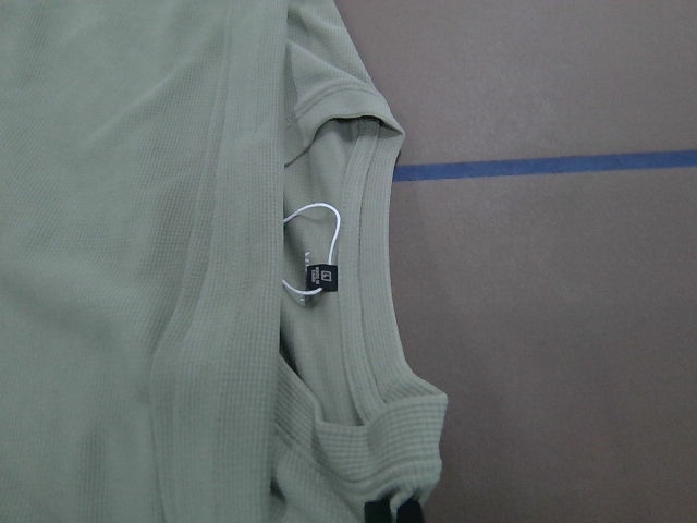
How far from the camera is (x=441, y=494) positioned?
8.38 inches

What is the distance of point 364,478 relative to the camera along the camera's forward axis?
18.1 cm

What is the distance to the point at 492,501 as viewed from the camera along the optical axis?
0.695 feet

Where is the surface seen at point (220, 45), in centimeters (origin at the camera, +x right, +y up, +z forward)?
(-8.2, 13.6, 31.9)

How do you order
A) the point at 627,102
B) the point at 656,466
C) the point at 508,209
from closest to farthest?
the point at 656,466
the point at 508,209
the point at 627,102

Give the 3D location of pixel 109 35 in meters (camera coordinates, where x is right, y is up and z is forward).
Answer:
(-0.162, 0.152, 0.339)

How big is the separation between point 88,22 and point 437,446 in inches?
14.05

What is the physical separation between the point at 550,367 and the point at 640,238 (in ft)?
0.280

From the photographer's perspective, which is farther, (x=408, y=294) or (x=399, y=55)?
(x=399, y=55)

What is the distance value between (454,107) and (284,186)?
111 mm

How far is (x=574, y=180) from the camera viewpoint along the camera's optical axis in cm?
27.1

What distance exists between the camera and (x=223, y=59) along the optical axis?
1.024ft

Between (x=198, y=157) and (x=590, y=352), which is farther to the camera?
(x=198, y=157)

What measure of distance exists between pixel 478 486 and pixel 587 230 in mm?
139

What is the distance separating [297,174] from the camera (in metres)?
0.273

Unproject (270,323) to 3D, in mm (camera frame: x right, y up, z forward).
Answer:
(-34, -27, 216)

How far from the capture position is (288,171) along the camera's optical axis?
275mm

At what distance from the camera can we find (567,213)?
0.264 m

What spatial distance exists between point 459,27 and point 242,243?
199 mm

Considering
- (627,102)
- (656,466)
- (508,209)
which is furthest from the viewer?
(627,102)

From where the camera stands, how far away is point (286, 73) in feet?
0.980

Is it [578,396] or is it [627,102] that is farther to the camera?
[627,102]

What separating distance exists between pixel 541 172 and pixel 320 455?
18.6 centimetres
